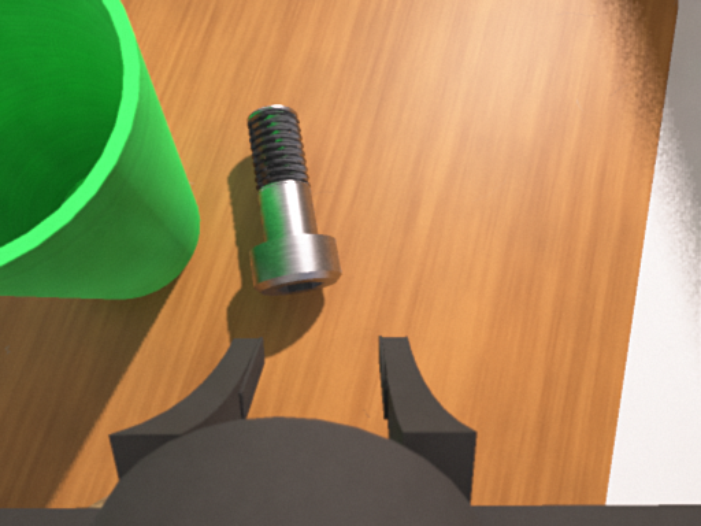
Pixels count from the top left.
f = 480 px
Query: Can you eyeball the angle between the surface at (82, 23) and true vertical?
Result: 7°
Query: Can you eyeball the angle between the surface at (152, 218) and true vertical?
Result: 7°
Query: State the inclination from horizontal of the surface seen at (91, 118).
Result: 83°
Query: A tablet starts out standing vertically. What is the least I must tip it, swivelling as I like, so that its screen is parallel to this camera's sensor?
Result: 77°
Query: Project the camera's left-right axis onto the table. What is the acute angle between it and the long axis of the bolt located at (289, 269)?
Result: 80°
